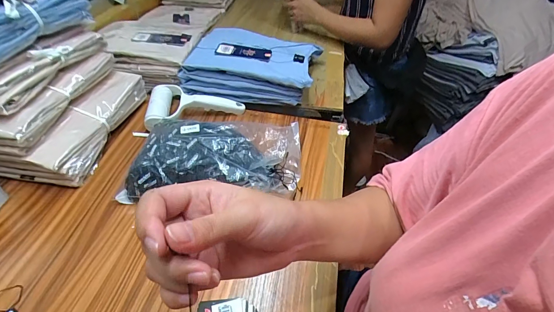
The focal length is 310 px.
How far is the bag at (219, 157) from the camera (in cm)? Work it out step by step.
Edges: (131, 163), (300, 156)
True size ~ 27.7 cm
Size in the image = sqrt((300 - 131)**2 + (163 - 156)**2) = 169 px
Depth = focal length * true size / size in the image = 310 * 27.7 / 169 = 50.8 cm
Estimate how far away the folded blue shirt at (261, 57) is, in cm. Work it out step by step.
Edges: (187, 56), (313, 80)
True size ~ 28.5 cm
Size in the image = sqrt((313 - 187)**2 + (80 - 56)**2) = 128 px
Depth = focal length * true size / size in the image = 310 * 28.5 / 128 = 69.0 cm
